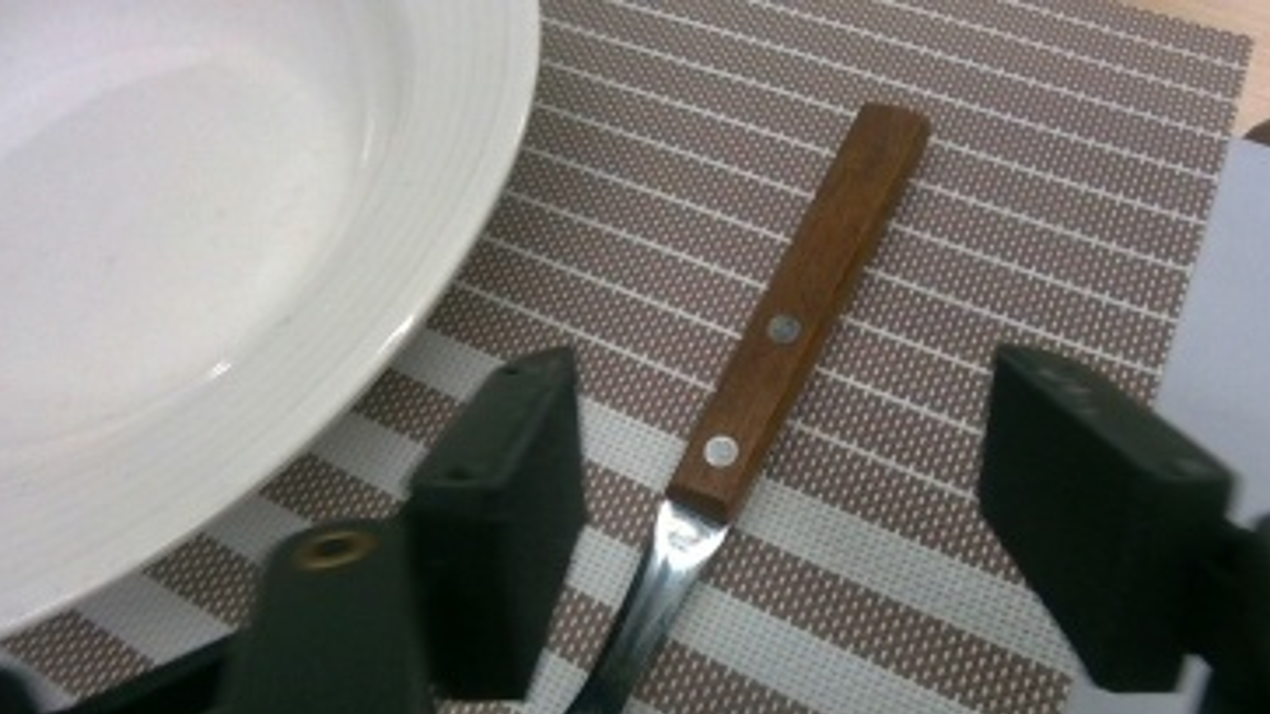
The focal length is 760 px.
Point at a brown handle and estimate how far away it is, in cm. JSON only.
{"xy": [837, 236], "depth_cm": 15.3}
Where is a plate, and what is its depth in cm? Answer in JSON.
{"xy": [253, 148], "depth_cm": 17.8}
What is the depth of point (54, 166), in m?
0.182
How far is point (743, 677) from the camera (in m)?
0.130
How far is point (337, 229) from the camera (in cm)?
16.3
